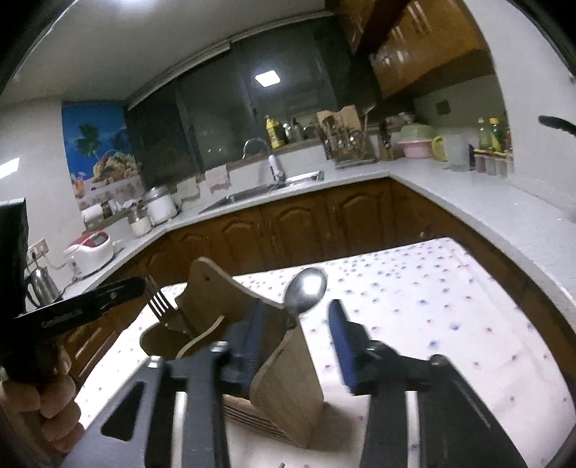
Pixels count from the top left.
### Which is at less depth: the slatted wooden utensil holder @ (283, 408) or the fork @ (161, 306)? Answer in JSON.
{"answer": "slatted wooden utensil holder"}

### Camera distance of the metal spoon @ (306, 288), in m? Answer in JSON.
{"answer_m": 0.150}

